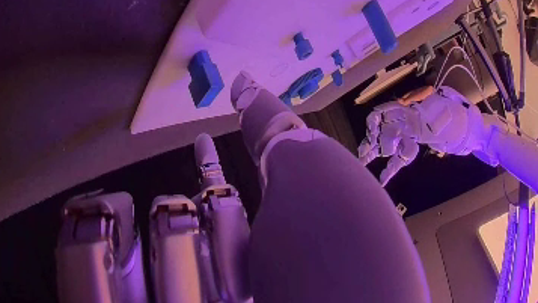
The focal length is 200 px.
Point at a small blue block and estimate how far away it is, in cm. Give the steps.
Position in the image: (207, 82)
Edges: (195, 54), (211, 101)
Size in the image = sqrt((211 - 195)**2 + (101 - 54)**2) = 50 px
Physical size ~ 2.8 cm
Depth = focal length * physical size / size in the image = 200 * 2.8 / 50 = 11.2 cm
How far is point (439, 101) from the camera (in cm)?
31.1
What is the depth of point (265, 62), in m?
0.18
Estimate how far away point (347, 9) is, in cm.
13.4
